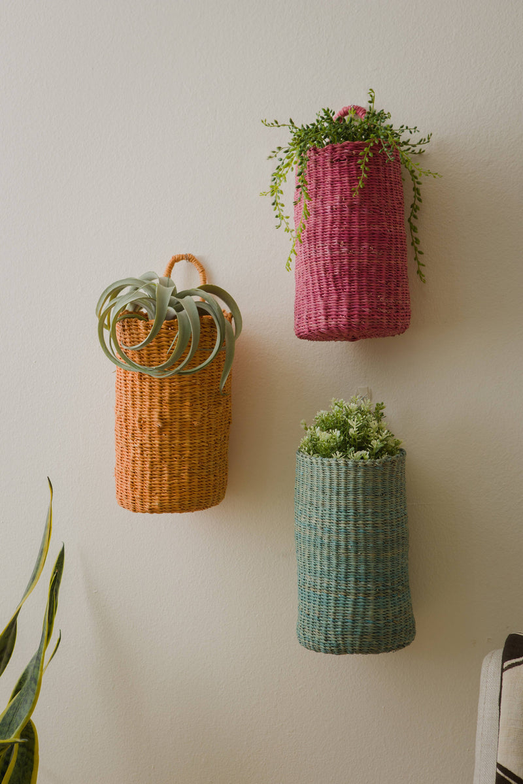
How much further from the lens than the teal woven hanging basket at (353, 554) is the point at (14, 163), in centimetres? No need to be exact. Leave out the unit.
26
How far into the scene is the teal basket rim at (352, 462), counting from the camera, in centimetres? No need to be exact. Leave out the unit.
94
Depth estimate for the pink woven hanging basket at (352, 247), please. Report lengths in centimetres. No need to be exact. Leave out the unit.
94
